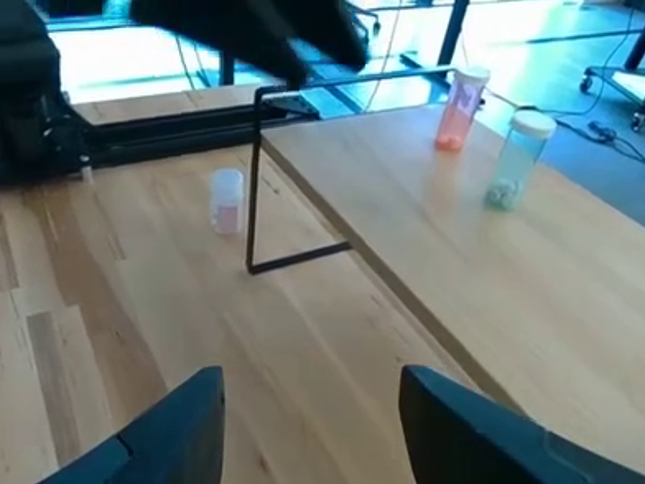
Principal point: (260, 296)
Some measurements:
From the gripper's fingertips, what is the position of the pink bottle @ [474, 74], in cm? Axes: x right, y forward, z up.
(13.5, 27.2, 17.7)
